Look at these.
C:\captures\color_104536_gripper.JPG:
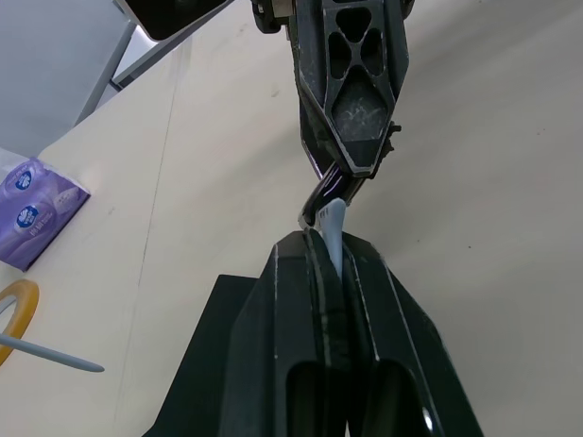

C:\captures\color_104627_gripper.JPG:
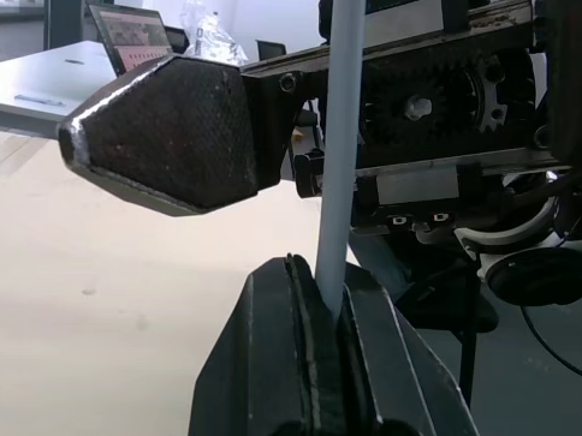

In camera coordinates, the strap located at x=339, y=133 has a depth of 6.8 cm.
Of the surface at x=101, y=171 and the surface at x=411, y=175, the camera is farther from the surface at x=411, y=175.
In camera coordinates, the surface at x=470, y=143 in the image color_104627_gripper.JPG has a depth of 12.7 cm.
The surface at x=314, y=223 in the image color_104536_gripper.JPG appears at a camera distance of 9.4 cm.
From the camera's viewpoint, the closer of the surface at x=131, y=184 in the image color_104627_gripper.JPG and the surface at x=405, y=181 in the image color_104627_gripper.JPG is the surface at x=131, y=184 in the image color_104627_gripper.JPG.
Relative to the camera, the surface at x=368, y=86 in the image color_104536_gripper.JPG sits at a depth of 9.4 cm.
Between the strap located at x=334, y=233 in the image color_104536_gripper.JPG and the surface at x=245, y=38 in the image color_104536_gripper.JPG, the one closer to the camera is the strap located at x=334, y=233 in the image color_104536_gripper.JPG.
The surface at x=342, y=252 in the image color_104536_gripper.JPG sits 7.8 cm from the camera.
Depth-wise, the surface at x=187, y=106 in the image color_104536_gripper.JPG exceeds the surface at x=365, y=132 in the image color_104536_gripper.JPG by 36.4 cm.
